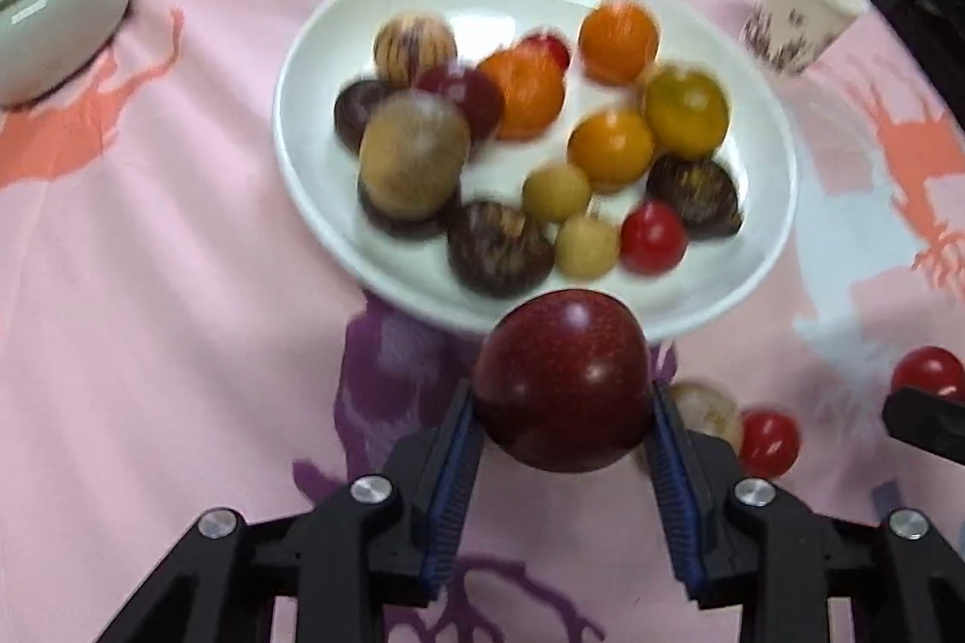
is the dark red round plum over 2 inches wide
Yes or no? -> No
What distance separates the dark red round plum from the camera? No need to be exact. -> Approx. 4 inches
